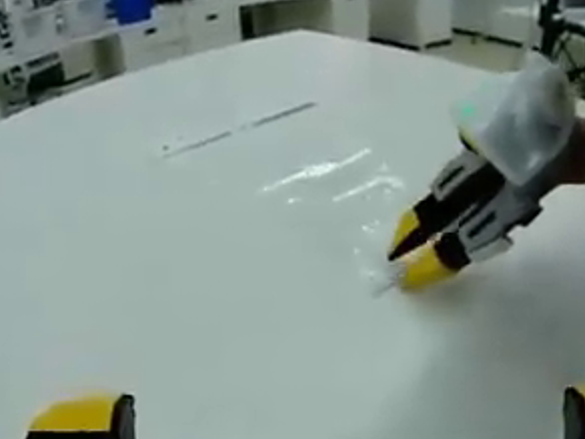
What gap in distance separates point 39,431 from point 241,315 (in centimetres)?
26.4

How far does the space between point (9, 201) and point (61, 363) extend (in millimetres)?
363

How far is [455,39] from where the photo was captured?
4.736 m

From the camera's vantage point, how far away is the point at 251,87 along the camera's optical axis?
0.834 metres

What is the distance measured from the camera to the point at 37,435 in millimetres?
77

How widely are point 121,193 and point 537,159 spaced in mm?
473

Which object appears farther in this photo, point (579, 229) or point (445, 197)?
point (579, 229)

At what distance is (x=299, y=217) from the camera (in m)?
0.447

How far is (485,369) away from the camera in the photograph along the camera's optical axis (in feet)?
0.879

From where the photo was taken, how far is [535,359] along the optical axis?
265mm

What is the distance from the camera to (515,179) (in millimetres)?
241

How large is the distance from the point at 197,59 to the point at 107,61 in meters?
1.819

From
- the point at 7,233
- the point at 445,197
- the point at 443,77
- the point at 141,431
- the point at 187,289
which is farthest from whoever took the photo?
the point at 443,77

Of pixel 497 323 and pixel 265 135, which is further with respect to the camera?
pixel 265 135

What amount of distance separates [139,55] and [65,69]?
6.774 ft

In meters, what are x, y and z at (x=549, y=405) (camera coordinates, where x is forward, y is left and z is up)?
(0.231, -0.171, -0.131)

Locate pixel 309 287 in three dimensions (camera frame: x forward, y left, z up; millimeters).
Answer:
(359, -14, -58)

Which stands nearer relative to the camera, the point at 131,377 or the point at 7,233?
the point at 131,377

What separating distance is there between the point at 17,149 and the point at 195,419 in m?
0.707

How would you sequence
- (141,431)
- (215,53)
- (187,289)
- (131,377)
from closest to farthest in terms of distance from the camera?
(141,431)
(131,377)
(187,289)
(215,53)

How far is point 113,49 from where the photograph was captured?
2.336 meters

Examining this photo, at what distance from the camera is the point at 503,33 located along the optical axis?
440.3 centimetres

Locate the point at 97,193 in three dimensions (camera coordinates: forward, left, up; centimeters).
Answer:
(52.5, 26.2, 3.2)
